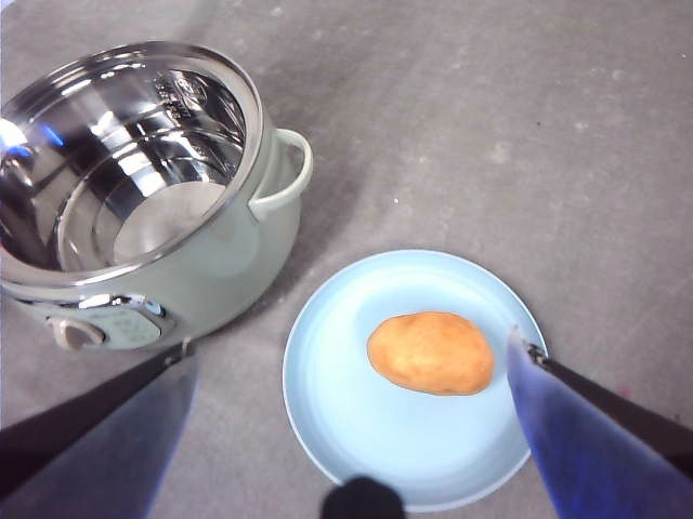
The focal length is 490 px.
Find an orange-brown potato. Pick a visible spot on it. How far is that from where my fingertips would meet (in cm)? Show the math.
Where the fingertips would meet: pixel (354, 352), depth ≈ 13.4 cm
Orange-brown potato: pixel (429, 351), depth ≈ 33.5 cm
Ahead = object depth − fingertip depth = 33.5 − 13.4 = 20.1 cm
Right of the fingertips ≈ 5.1 cm
Down from the fingertips ≈ 3.9 cm
Distance = √(ahead² + right² + down²) = √(20.1² + 5.1² + 3.9²) = 21.1 cm
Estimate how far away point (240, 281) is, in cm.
37.7
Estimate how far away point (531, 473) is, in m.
0.082
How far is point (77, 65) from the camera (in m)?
0.414
